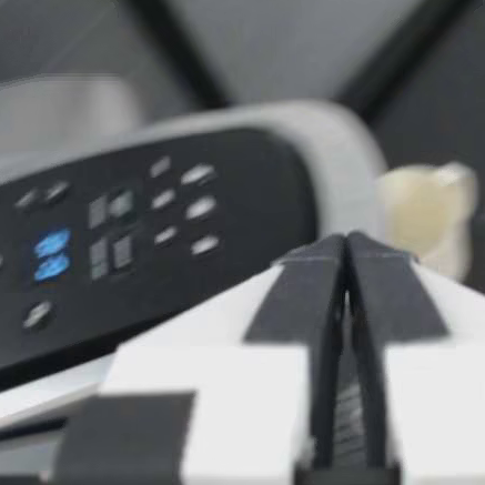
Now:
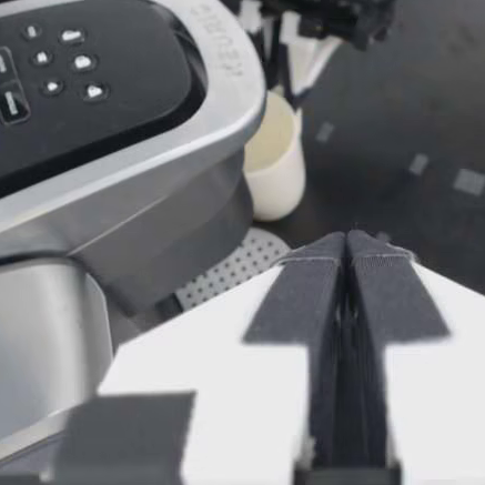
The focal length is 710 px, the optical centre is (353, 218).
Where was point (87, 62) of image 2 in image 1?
[203, 210]
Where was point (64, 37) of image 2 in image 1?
[186, 178]
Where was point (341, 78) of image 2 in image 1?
out of view
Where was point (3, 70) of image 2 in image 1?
[121, 212]
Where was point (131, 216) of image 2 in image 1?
hidden
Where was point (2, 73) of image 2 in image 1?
[121, 216]
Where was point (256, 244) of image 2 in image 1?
hidden
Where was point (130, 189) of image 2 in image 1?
hidden
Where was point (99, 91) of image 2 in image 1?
[209, 245]
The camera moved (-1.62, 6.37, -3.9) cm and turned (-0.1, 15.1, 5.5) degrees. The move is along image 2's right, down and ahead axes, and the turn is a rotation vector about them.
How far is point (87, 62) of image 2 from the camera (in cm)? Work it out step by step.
Same point in image 1: (203, 210)
Lens distortion: small
Corrected for the turn = (203, 210) rotated by (0.1, -15.1, -5.5) degrees = (-9, 233)
Parallax in y = 233 − 62 = 171 px
Pixels from centre = 233 − 218 = 15 px
Depth = (focal length × move down − pixels from centre × move ahead) / parallax = (710 × 6.37 − 15 × (-3.9)) / 171 = (4522.7 − (-58.5)) / 171 = 4581.2 / 171 = 26.8 cm
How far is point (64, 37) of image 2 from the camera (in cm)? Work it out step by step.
Same point in image 1: (186, 178)
Lens distortion: small
Corrected for the turn = (186, 178) rotated by (0.1, -15.1, -5.5) degrees = (-33, 200)
Parallax in y = 200 − 37 = 163 px
Pixels from centre = 200 − 218 = -18 px
Depth = (focal length × move down − pixels from centre × move ahead) / parallax = (710 × 6.37 − (-18) × (-3.9)) / 163 = (4522.7 − 70.2) / 163 = 4452.5 / 163 = 27.3 cm
